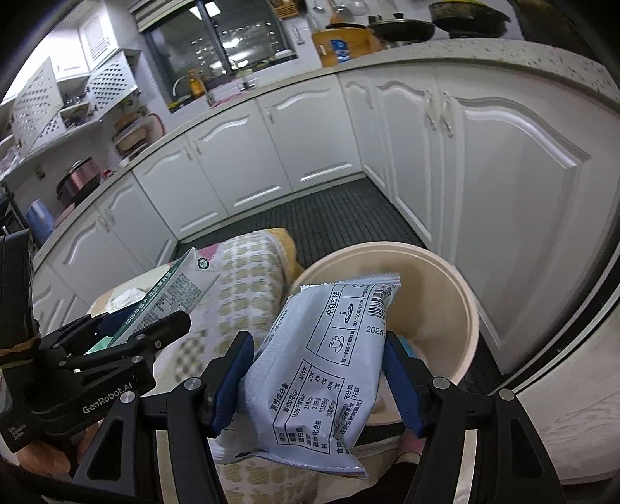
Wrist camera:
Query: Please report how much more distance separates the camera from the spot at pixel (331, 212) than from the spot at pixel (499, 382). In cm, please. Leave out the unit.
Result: 82.2
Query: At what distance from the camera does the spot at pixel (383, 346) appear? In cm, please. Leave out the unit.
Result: 10.8
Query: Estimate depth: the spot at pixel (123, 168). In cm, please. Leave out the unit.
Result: 104.5
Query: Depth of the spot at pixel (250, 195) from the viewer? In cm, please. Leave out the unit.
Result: 147.1
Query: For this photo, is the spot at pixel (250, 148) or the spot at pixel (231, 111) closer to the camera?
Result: spot at pixel (231, 111)
